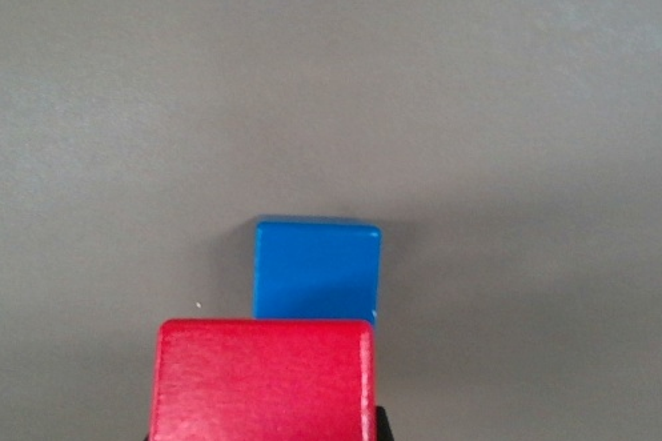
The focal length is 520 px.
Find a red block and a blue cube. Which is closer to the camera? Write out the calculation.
Red block: pixel (259, 425), depth ≈ 11.7 cm
Blue cube: pixel (319, 272), depth ≈ 20.6 cm
Depths: 11.7 < 20.6
Closer to the camera: red block
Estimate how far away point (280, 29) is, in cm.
23.6
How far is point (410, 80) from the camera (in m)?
0.244
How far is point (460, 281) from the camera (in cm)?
26.0
